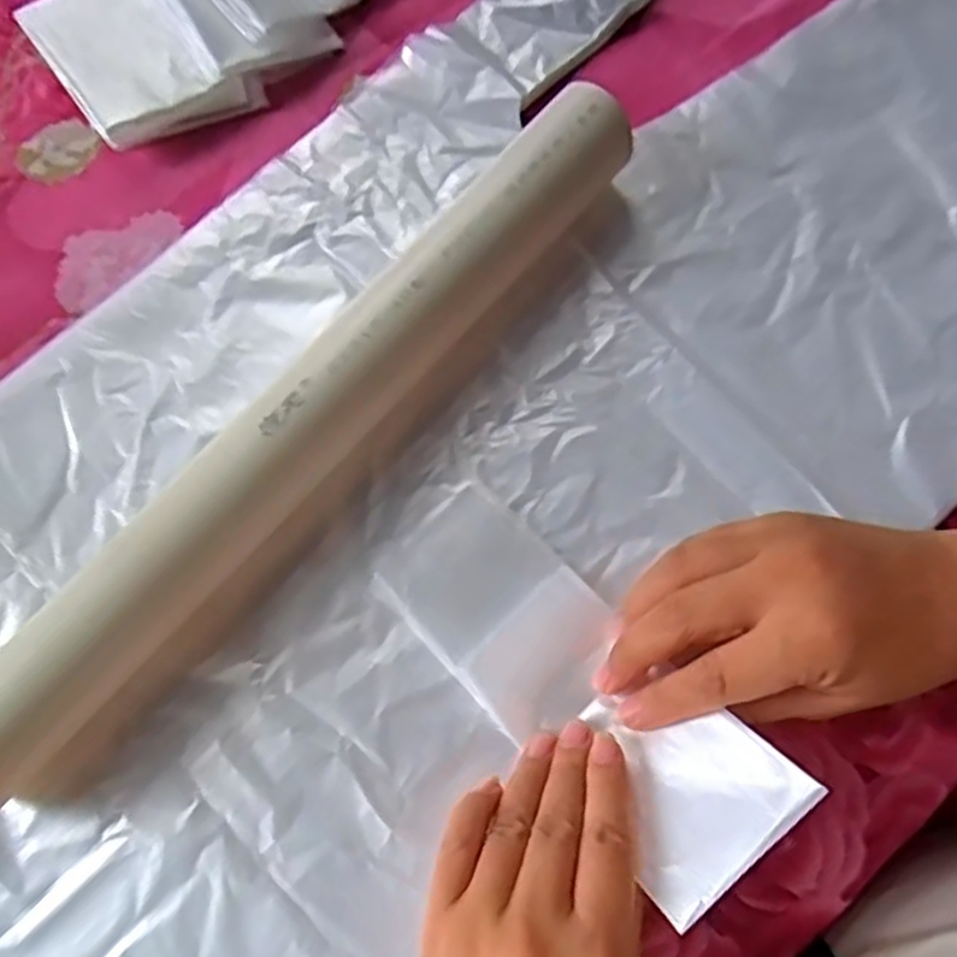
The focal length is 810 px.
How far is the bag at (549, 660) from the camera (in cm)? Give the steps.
Edge pixels: (419, 521), (756, 863)
Physical size ≈ 17.6 cm
Size in the image = √((756 − 419)² + (863 − 521)²) = 480 px
Distance from the camera = focal length × physical size ÷ size in the image = 810 × 17.6 ÷ 480 = 29.7 cm
